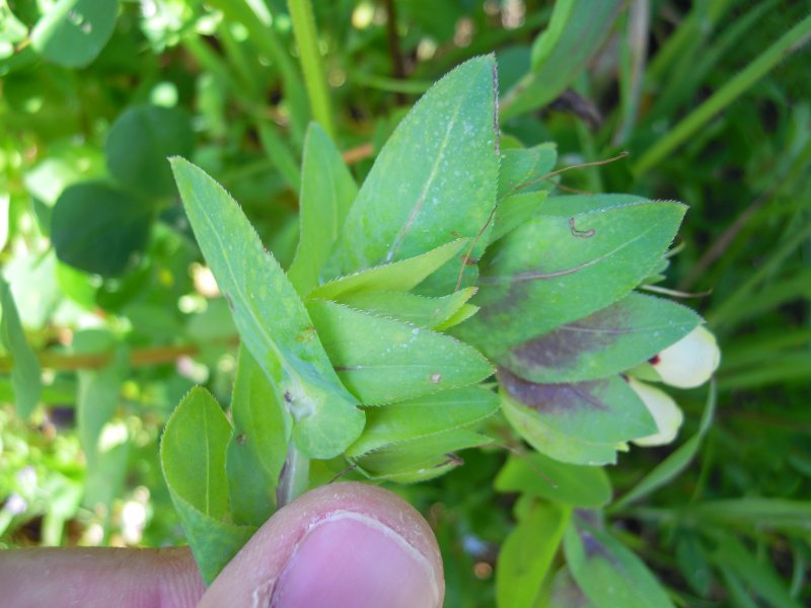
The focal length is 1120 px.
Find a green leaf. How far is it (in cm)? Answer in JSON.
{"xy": [270, 318], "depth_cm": 10.6}
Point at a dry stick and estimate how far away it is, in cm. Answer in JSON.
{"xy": [526, 185], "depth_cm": 11.5}
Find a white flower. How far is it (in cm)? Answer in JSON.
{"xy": [688, 360], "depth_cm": 12.2}
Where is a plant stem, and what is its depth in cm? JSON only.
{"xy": [293, 477], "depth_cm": 11.9}
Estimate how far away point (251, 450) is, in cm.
11.8
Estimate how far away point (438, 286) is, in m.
0.113
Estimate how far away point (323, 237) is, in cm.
12.1
